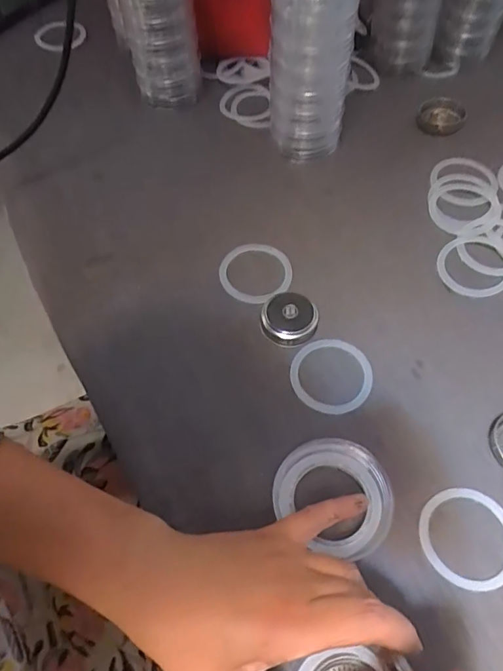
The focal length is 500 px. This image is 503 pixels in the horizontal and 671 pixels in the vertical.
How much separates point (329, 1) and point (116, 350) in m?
0.303

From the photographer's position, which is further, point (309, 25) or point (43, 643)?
point (309, 25)

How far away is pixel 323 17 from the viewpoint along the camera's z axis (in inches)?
14.88

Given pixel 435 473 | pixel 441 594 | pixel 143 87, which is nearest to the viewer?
pixel 441 594

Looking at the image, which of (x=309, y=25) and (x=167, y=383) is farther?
(x=309, y=25)

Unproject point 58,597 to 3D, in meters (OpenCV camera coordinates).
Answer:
(-0.155, 0.211, 0.399)

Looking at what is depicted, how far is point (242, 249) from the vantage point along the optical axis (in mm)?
415

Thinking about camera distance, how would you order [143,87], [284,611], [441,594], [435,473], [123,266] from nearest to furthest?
[284,611] → [441,594] → [435,473] → [123,266] → [143,87]

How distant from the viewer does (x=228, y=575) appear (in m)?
0.234

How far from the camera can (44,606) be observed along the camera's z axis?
37.9 cm

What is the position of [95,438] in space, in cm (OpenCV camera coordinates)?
(-15.0, 9.9, 47.6)

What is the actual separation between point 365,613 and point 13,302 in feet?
4.228

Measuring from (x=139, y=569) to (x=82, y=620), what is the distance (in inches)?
9.10

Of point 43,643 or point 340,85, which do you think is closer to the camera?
point 43,643

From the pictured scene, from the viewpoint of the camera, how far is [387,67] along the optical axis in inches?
21.41

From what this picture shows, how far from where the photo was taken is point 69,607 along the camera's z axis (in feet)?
1.312

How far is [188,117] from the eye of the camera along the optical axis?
0.546 m

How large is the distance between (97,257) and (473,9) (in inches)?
18.40

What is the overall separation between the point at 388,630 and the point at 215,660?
7.8cm

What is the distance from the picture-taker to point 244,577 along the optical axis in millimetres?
233

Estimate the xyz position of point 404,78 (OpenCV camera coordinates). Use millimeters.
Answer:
(172, -289, 558)

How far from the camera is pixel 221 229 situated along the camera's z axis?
42.3 cm

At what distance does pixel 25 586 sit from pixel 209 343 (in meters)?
0.229
